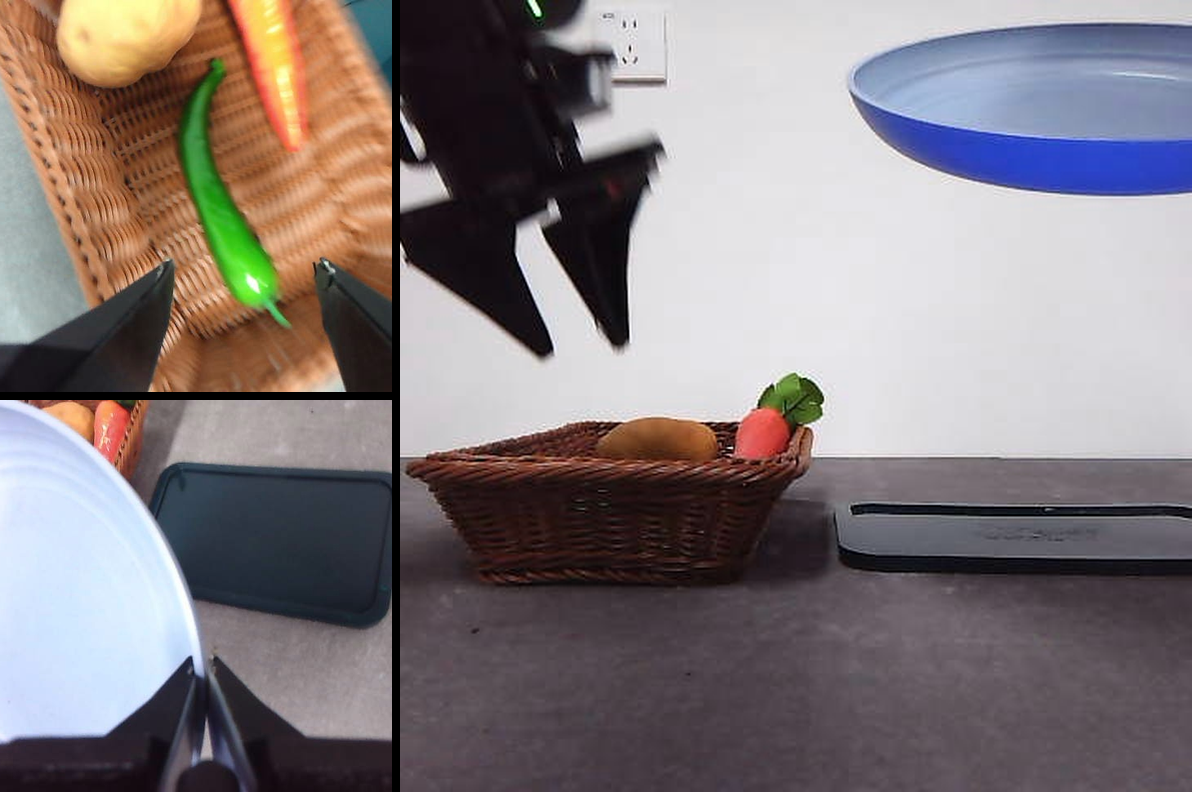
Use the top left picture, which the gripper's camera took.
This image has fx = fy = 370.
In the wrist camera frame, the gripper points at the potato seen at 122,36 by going up.
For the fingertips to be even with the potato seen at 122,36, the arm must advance 12 cm.
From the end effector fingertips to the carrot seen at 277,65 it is 16 cm.
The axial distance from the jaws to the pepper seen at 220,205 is 10 cm.
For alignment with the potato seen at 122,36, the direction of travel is left.
